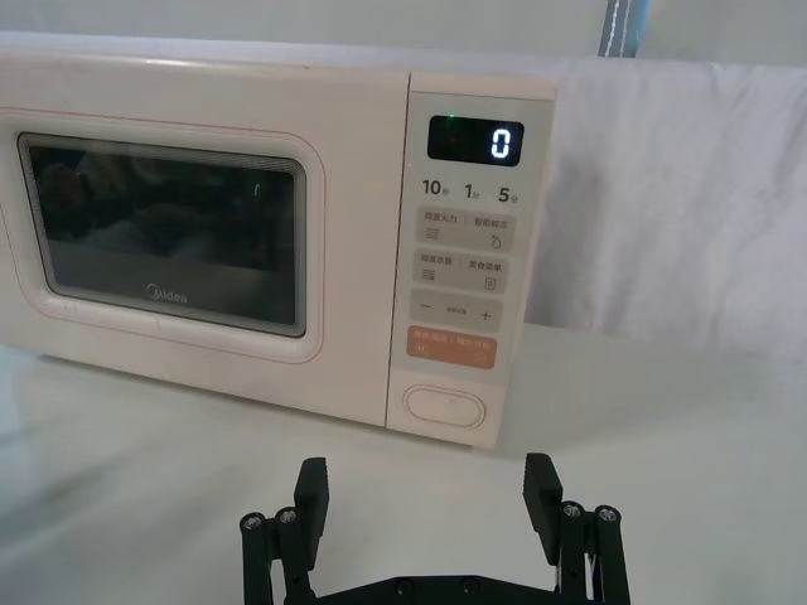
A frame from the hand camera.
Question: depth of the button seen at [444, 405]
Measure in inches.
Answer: 13.6

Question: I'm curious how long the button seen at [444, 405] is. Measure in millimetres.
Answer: 58

